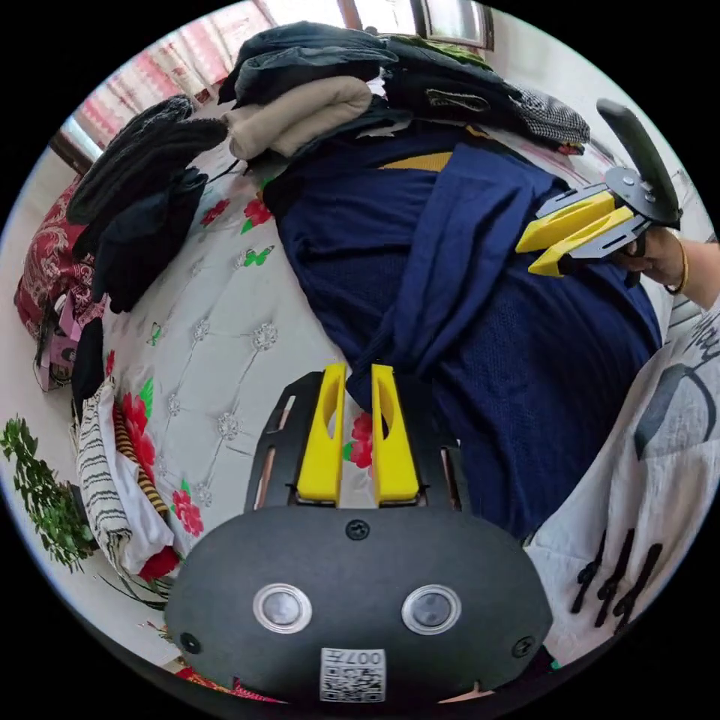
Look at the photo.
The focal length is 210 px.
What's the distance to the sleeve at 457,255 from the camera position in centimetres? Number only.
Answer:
19.6
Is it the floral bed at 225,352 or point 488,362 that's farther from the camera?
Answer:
floral bed at 225,352
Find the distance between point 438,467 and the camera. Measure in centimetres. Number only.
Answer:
6.8
